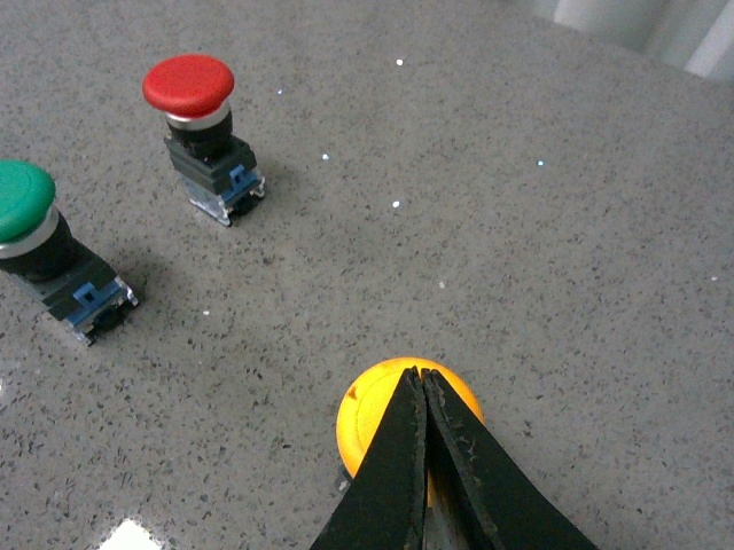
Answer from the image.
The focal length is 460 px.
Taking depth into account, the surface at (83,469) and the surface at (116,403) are 2.7 centimeters apart.
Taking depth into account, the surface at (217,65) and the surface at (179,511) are 18.8 centimeters apart.
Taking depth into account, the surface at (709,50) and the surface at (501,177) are 23.5 centimeters apart.
